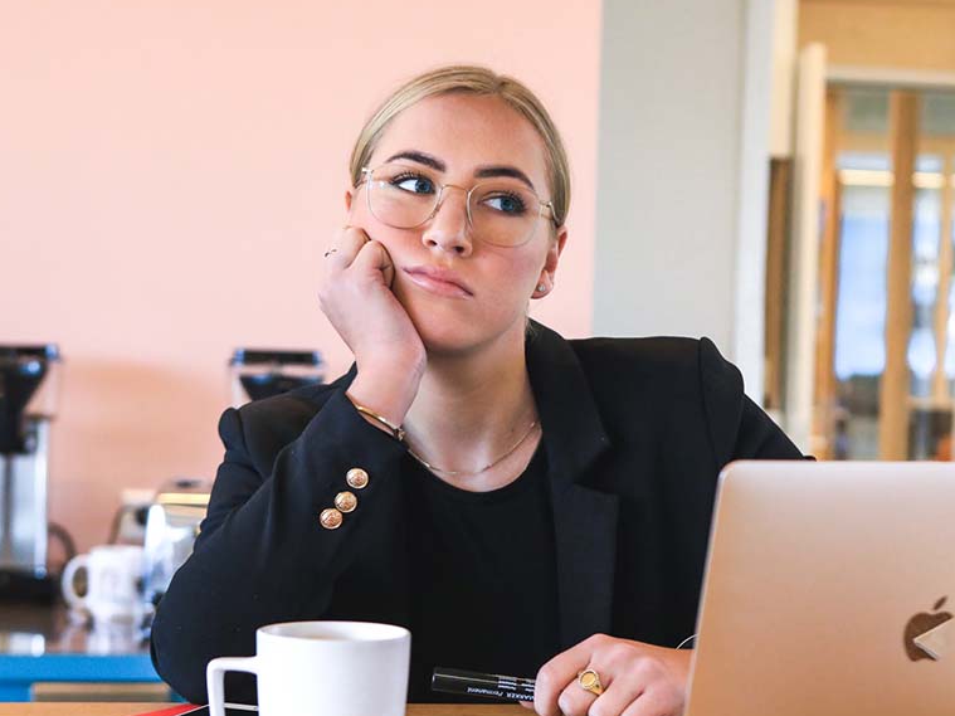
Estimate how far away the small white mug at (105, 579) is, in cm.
206.2
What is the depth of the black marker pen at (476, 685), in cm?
116.2
